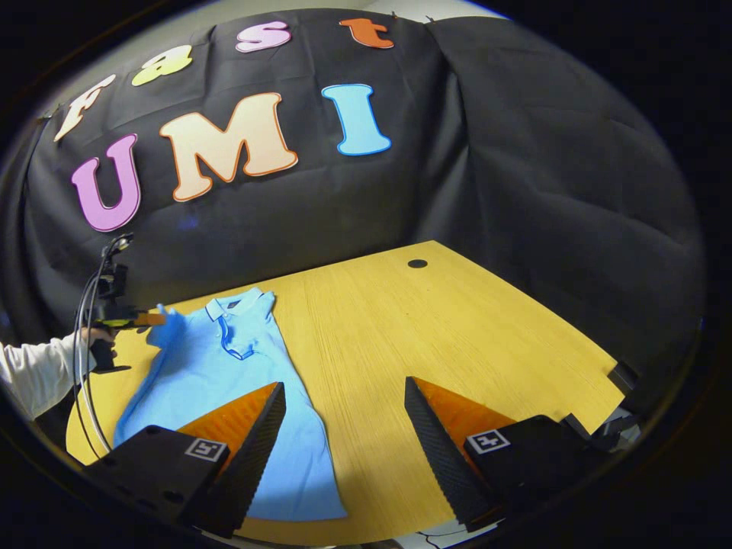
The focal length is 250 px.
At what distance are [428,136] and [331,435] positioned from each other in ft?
2.85

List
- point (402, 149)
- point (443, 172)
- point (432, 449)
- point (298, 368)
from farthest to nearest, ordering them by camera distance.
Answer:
point (443, 172) → point (402, 149) → point (298, 368) → point (432, 449)

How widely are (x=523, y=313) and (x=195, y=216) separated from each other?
0.81 meters

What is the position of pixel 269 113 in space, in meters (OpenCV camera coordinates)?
(-0.248, -0.506, 0.492)

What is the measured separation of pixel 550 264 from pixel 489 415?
2.277 ft

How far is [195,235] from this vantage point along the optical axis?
554 mm

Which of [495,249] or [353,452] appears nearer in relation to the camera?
[353,452]

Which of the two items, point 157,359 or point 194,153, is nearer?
point 157,359

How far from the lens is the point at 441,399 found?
11.0cm

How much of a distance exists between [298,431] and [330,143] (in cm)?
72.5

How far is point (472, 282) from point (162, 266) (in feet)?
2.78

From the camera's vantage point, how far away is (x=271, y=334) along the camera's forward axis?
0.42 metres

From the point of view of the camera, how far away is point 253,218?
0.60m

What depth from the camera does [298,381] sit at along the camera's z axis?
12.14 inches

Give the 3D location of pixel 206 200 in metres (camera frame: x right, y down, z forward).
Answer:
(-0.422, -0.231, 0.526)

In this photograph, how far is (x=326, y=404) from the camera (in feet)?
0.91

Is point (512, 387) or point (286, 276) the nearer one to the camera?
point (512, 387)

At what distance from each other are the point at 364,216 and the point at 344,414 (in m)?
0.59

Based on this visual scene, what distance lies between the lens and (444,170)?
0.71 meters

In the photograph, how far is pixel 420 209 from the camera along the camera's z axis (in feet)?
2.50

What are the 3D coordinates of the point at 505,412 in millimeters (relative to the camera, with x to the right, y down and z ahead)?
(178, 188, 219)

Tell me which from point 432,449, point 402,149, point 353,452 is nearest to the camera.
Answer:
point 432,449

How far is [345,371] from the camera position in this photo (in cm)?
33.2
